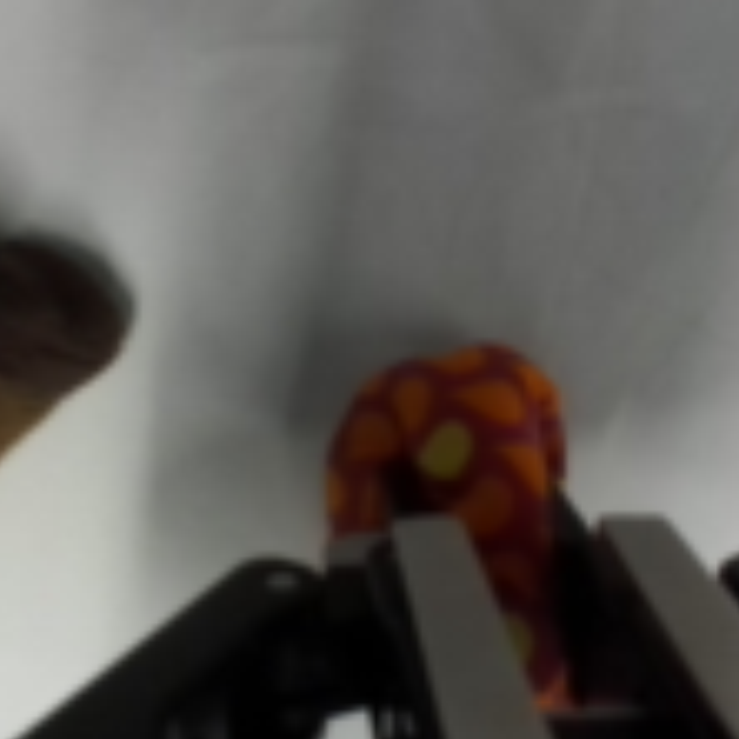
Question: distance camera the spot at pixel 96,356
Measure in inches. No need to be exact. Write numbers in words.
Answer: Five inches

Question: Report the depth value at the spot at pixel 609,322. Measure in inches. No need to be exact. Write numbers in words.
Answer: Seven inches

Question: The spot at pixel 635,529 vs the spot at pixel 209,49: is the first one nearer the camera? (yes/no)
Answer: Yes

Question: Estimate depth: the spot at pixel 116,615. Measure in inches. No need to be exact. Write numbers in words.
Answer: Seven inches

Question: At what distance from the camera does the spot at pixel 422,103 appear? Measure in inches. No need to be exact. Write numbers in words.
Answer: Six inches

